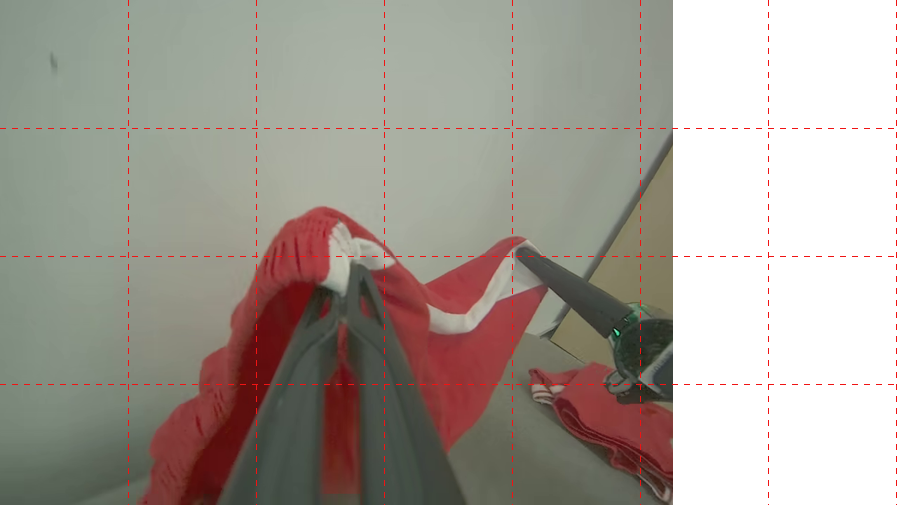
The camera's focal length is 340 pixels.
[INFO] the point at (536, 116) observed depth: 20.3 inches
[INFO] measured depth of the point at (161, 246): 10.7 inches
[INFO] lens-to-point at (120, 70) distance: 8.4 inches
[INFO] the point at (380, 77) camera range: 13.0 inches
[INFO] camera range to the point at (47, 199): 8.5 inches
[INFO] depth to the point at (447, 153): 17.1 inches
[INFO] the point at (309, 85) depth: 11.5 inches
